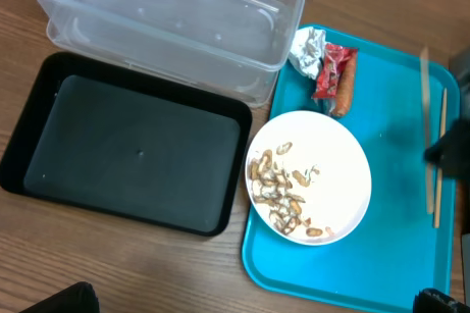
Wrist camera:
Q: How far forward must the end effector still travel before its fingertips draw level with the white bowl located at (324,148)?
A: 15.0 in
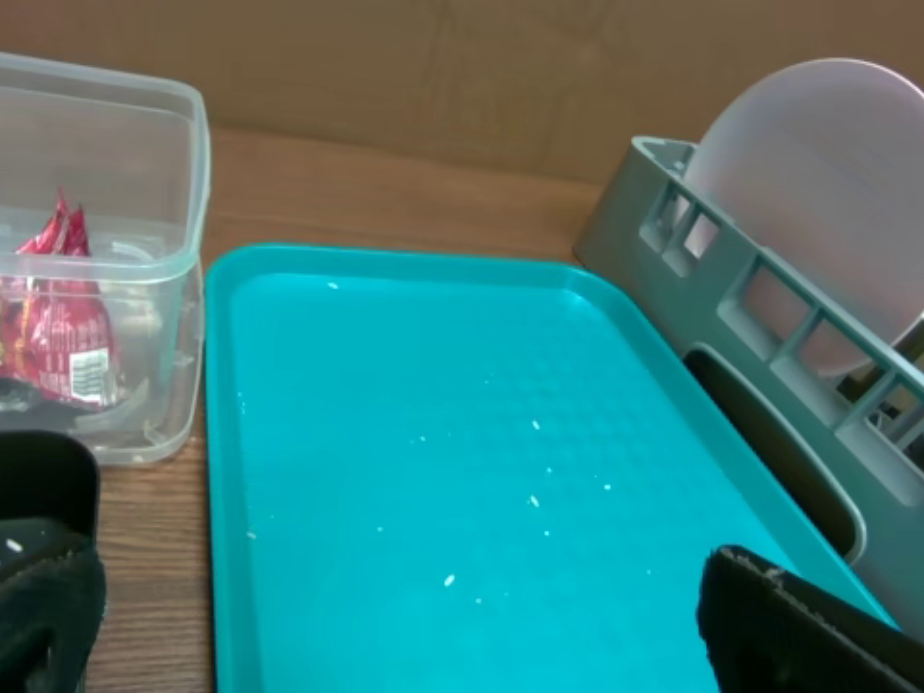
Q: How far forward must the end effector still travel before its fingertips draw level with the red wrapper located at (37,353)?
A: 5.5 in
